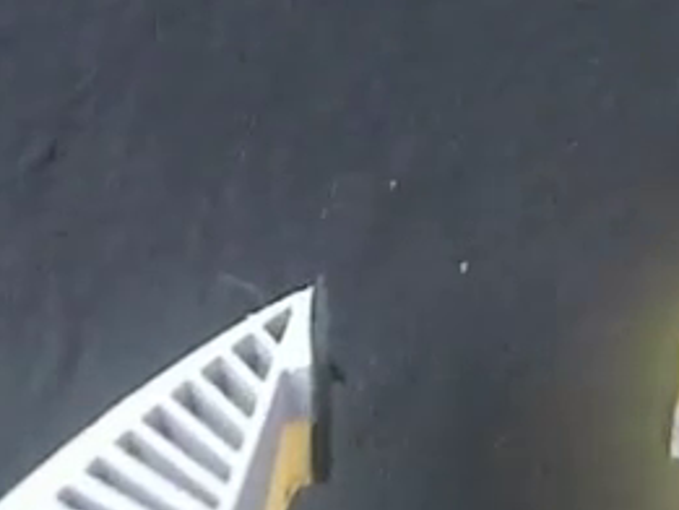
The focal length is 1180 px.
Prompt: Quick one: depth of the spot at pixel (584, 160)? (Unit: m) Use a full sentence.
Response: The distance from the camera to the spot at pixel (584, 160) is 0.214 meters.

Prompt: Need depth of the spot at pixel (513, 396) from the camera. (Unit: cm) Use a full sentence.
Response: In this image, the depth of the spot at pixel (513, 396) is roughly 19.4 centimeters.

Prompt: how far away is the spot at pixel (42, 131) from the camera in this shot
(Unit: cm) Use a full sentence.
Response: From where the picture was taken, the spot at pixel (42, 131) is about 20.8 centimeters away.

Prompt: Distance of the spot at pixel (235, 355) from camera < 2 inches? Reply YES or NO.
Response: NO

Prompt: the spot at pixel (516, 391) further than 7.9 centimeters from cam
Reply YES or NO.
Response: YES

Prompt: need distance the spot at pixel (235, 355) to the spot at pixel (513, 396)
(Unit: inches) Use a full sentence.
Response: Taking depth into account, the spot at pixel (235, 355) and the spot at pixel (513, 396) are 3.4 inches apart.

